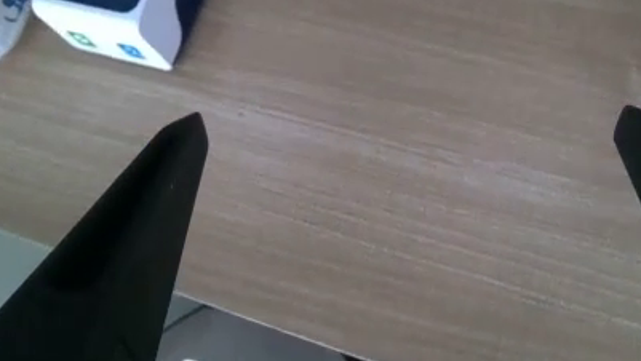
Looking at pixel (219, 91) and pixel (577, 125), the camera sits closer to pixel (577, 125).
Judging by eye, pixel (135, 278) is nine centimetres from the camera.
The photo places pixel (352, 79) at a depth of thirty-seven centimetres.
